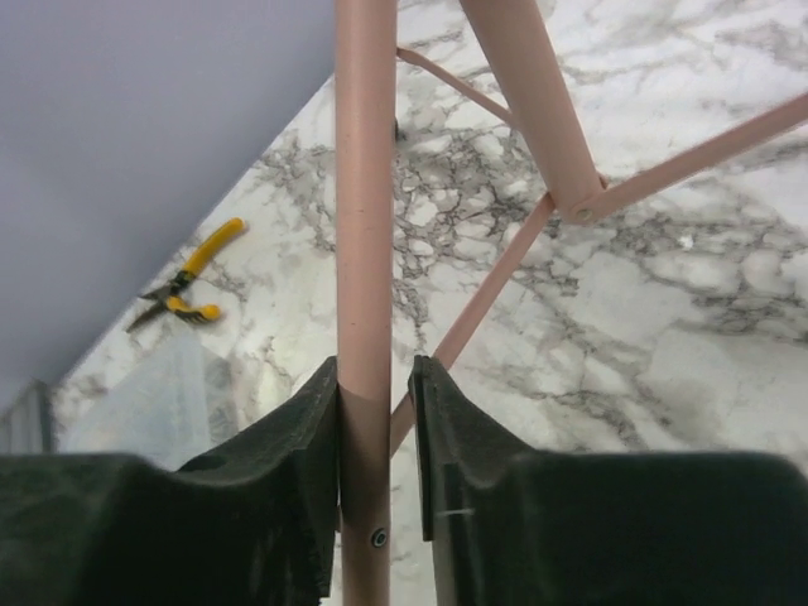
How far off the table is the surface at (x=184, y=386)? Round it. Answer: Its height is 4 centimeters.
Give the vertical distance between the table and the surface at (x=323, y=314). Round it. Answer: It's 0 centimeters up.
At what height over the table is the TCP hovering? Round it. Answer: The tips are 11 centimeters up.
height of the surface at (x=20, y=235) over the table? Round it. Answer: It's 11 centimeters up.
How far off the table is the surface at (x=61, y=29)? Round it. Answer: Its height is 20 centimeters.
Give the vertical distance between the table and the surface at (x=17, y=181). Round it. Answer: It's 14 centimeters up.
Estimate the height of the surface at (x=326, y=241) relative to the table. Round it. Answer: Its height is 0 centimeters.
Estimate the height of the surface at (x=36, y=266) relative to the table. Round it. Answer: Its height is 8 centimeters.
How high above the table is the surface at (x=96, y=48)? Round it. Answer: Its height is 17 centimeters.
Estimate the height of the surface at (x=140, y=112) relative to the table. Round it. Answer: Its height is 11 centimeters.
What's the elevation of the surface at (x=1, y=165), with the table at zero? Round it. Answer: Its height is 16 centimeters.
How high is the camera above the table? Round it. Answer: It's 22 centimeters up.
